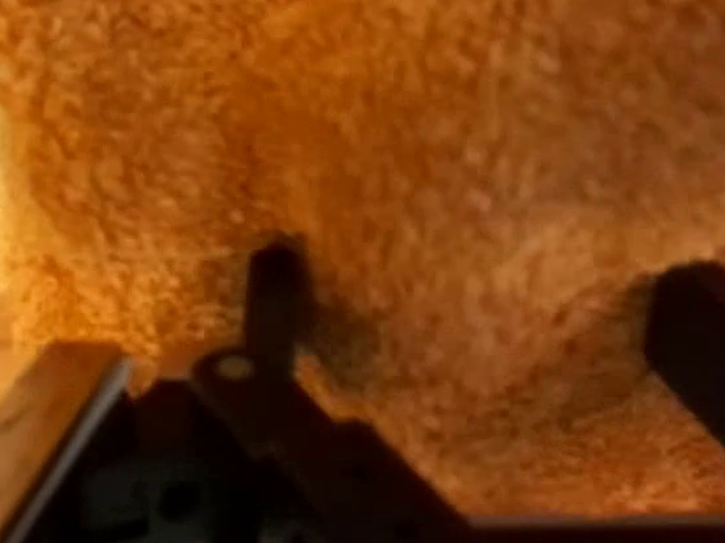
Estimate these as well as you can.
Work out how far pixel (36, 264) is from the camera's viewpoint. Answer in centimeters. The depth is 16 cm.
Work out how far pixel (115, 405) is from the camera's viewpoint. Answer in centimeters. The depth is 11 cm.
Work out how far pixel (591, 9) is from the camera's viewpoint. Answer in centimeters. The depth is 13 cm.
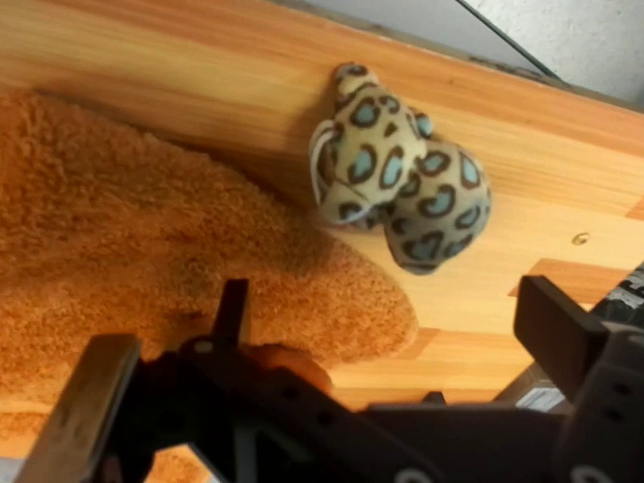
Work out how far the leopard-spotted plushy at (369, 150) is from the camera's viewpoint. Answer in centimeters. The depth is 14 cm.
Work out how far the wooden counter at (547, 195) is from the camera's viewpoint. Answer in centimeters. The depth is 21 cm.
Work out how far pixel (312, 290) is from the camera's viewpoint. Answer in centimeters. The depth is 18 cm.
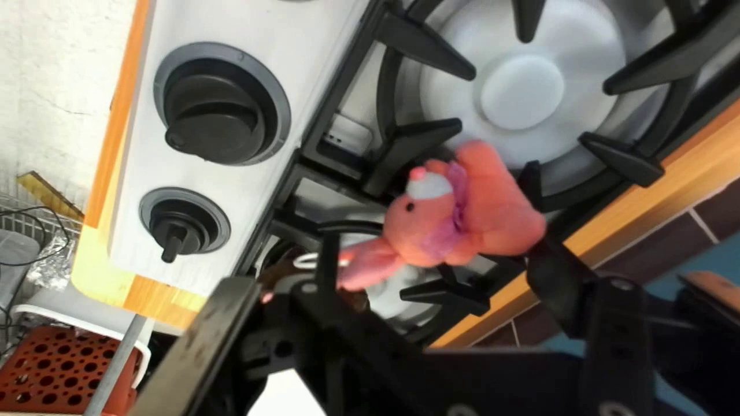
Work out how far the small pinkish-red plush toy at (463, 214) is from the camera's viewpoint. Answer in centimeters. The depth is 15 cm.
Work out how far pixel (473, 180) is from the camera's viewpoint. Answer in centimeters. The depth is 16 cm.
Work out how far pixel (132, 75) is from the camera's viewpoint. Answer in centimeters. The depth is 19 cm.
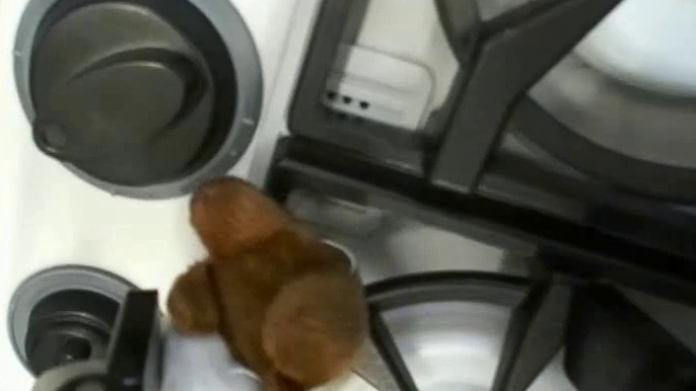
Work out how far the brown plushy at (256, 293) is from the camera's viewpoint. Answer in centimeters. The depth is 17 cm.
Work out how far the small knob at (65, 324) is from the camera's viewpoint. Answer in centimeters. The depth is 19 cm.
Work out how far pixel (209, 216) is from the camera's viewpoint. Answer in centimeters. The depth is 17 cm.
